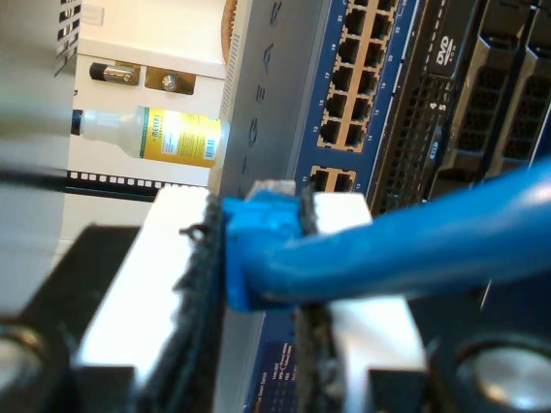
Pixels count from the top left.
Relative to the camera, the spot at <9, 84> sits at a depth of 11.3 inches.
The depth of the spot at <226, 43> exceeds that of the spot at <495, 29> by 94.4 inches.
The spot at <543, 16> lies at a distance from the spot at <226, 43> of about 98.6 inches.
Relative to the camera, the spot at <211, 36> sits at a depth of 105.1 inches.
